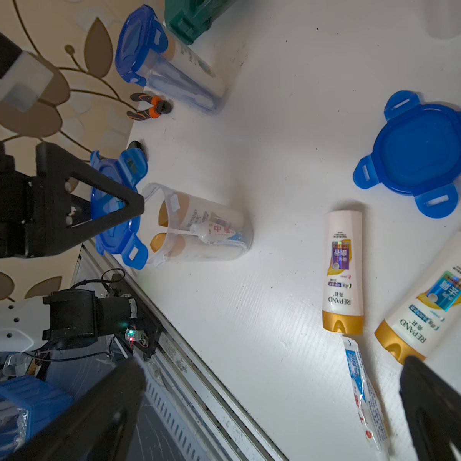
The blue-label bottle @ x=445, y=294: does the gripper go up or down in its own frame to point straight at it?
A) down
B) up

A) down

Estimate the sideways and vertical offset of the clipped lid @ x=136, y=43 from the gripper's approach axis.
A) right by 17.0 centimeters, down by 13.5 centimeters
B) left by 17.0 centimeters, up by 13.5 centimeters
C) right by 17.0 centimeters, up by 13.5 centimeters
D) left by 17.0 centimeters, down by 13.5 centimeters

B) left by 17.0 centimeters, up by 13.5 centimeters

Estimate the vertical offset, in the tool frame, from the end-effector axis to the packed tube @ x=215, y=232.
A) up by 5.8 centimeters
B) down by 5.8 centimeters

B) down by 5.8 centimeters

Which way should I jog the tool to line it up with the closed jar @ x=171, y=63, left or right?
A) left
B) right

A) left

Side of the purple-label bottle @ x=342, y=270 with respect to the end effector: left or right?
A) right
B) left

A) right

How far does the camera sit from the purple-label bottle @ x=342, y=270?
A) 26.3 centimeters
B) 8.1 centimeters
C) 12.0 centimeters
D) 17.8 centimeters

A) 26.3 centimeters

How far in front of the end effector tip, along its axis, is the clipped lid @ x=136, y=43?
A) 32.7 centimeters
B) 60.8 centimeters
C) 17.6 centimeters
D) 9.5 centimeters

A) 32.7 centimeters

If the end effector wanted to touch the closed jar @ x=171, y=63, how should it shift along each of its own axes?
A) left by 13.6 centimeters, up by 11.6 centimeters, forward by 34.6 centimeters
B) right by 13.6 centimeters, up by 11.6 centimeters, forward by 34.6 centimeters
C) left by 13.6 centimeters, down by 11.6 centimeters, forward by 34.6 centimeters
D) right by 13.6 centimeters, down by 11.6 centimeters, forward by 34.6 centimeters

A) left by 13.6 centimeters, up by 11.6 centimeters, forward by 34.6 centimeters

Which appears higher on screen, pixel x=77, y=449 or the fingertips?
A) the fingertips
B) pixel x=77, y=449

A) the fingertips

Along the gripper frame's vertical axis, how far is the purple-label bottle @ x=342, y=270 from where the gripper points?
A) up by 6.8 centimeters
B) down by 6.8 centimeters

B) down by 6.8 centimeters

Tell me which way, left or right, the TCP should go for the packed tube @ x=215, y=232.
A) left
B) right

A) left

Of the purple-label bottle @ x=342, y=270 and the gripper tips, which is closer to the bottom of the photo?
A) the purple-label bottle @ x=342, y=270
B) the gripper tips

B) the gripper tips

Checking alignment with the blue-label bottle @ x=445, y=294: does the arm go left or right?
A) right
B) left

A) right

